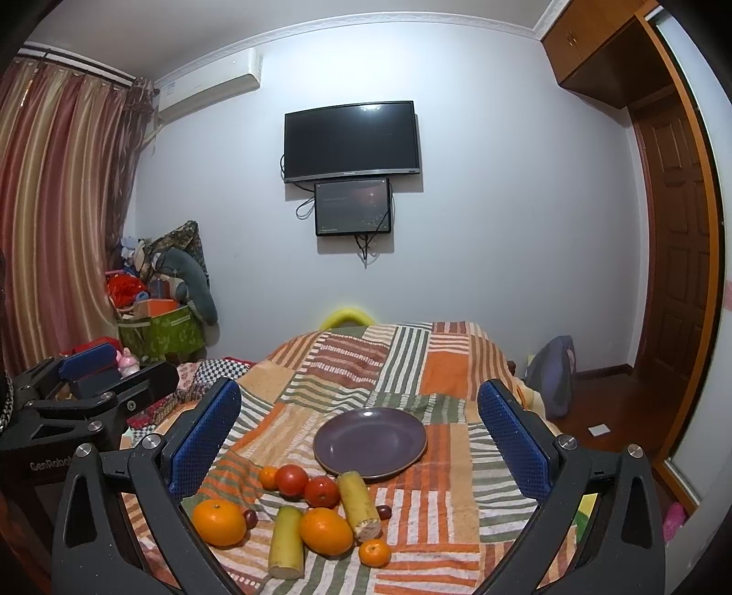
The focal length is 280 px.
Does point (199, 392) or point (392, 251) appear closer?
point (199, 392)

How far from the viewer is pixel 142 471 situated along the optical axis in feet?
0.166

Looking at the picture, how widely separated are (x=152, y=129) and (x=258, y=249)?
1509mm

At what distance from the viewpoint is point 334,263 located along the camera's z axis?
154.2 cm

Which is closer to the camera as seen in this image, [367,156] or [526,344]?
[367,156]

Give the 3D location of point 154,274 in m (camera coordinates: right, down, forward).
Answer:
(-1.289, -0.184, 1.458)

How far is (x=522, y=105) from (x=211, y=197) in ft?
6.684

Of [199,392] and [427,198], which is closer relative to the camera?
[199,392]

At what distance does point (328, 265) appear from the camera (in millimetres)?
1548

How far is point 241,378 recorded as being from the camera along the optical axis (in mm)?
610

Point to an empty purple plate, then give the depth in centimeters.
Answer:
(371, 443), 44.8 centimeters

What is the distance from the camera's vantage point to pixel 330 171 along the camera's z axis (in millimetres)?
1363

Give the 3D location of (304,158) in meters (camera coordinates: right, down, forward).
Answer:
(-0.289, -0.780, 1.364)

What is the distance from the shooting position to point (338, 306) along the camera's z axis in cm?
158.7

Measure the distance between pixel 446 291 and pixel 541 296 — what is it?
1.983 ft

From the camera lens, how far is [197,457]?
0.242ft

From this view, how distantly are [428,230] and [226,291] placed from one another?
4.139 ft

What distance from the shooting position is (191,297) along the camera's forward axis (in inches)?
60.62
